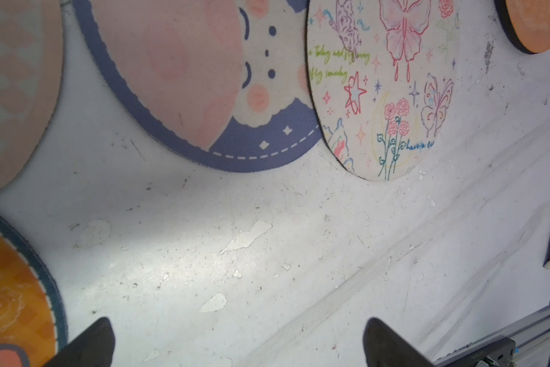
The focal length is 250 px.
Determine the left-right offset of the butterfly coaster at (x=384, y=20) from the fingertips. 10.6 centimeters right
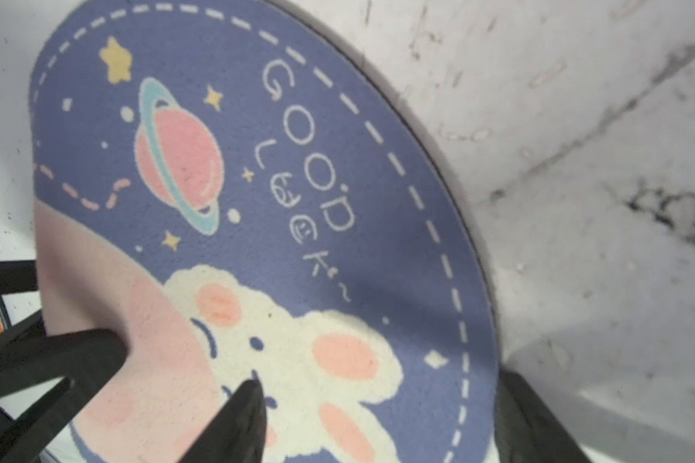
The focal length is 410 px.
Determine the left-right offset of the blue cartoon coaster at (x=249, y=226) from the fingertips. 3.7 centimeters left
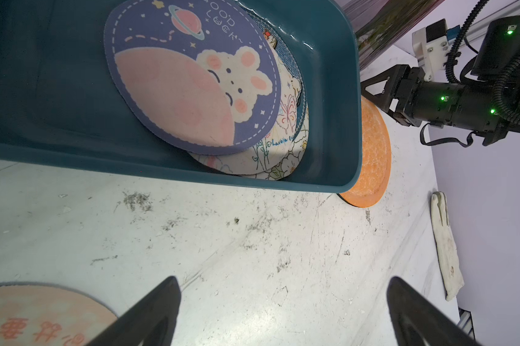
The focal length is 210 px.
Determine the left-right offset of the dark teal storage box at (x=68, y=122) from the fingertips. 18.0 centimeters left
